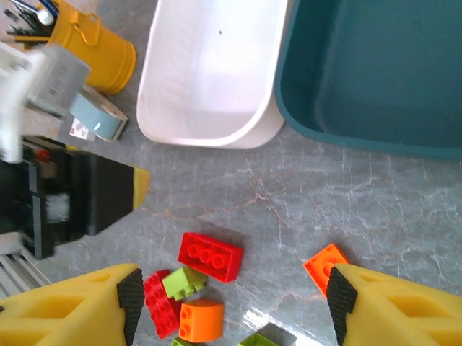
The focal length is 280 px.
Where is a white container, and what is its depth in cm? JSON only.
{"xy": [206, 91], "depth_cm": 34.3}
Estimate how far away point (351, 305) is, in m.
0.076
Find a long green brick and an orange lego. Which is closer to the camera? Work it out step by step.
Long green brick: pixel (185, 281), depth ≈ 27.6 cm
Orange lego: pixel (320, 264), depth ≈ 23.2 cm
Depths: 23.2 < 27.6
Answer: orange lego
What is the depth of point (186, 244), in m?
0.296
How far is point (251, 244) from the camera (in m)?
0.279
